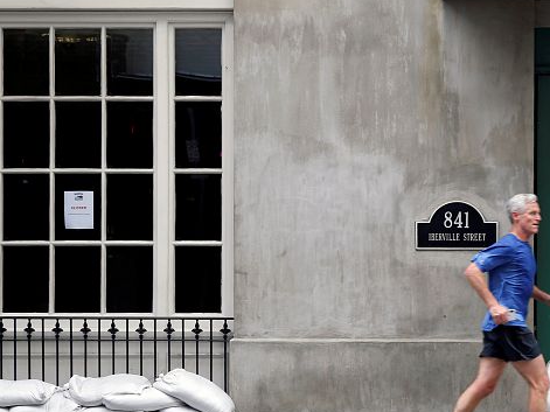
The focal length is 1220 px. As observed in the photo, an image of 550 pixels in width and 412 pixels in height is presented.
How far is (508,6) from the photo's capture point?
357 inches

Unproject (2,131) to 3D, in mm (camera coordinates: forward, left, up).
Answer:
(9664, 2129, 586)

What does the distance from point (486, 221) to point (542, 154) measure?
0.69 m

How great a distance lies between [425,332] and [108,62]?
10.6 feet

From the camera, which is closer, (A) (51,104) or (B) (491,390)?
(B) (491,390)

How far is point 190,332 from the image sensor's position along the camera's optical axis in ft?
31.2

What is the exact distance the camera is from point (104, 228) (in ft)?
31.4

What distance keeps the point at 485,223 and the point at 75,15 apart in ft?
11.6

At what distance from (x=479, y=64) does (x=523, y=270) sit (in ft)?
6.38

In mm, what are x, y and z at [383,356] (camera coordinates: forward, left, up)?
(9161, -817, -1133)

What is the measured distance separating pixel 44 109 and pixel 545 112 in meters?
3.89

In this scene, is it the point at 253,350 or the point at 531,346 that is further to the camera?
the point at 253,350

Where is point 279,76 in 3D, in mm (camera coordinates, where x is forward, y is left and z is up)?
(9230, -36, 982)

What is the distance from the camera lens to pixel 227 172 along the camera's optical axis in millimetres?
9511

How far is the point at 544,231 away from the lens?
30.3 ft

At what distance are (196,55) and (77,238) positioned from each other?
1.71 m

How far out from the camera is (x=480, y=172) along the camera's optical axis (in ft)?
29.9

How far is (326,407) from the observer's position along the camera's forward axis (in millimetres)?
9203

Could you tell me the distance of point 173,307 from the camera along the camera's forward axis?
956cm

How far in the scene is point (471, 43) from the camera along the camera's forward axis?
907 cm

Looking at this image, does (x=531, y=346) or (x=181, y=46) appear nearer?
(x=531, y=346)
